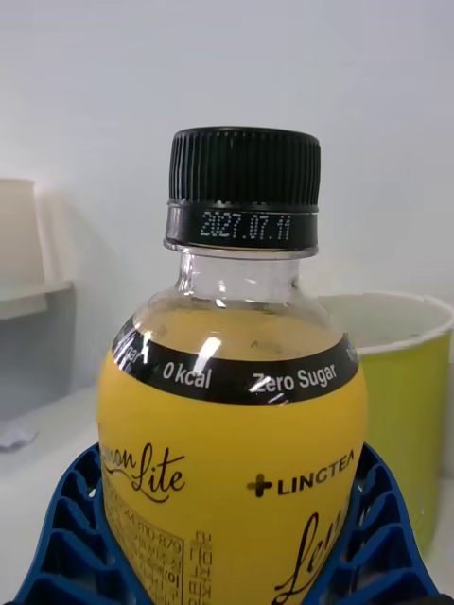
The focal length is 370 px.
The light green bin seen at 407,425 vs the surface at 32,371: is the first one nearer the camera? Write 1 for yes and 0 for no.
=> 1
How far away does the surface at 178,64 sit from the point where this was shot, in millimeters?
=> 542 mm, roughly.
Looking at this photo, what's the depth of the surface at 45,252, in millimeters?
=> Around 898 mm.
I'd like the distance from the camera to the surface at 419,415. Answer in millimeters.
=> 294 mm, roughly.
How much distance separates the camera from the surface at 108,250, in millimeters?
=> Close to 762 mm.
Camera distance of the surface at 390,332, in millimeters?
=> I'd say 403 mm.
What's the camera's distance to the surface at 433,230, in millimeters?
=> It's about 387 mm away.
